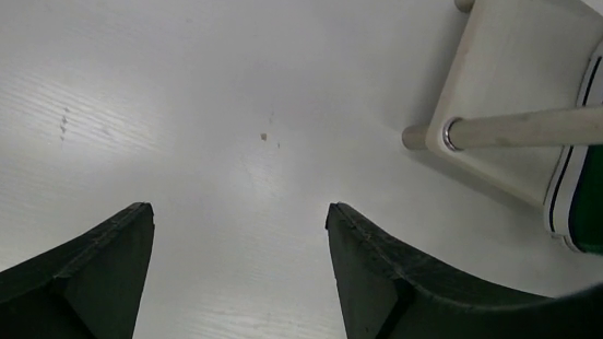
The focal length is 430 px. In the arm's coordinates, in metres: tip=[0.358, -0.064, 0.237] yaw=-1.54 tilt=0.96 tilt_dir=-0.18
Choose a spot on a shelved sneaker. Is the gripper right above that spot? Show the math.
Shelved sneaker: pixel (575, 193)
Going straight down, the gripper lands at: (173, 194)
Error right in the image: about 0.342 m
Error up in the image: about -0.004 m
Image right, in the arm's axes = (cos(yaw), sin(yaw)) = (cos(-1.54), sin(-1.54)) = (0.031, -1.000)
Image up, in the arm's axes = (-sin(yaw), cos(yaw)) = (1.000, 0.031)
Move = error right * image right + error up * image up = 0.342 * (0.031, -1.000) + (-0.004) * (1.000, 0.031) = (0.007, -0.342) m
Goal = tip + move = (0.358, -0.064) + (0.007, -0.342) = (0.365, -0.406) m
Length of the move = sqrt(0.007^2 + (-0.342)^2) = 0.342 m
Lined up (within 0.02 m)? 0.342 >= 0.02, so no
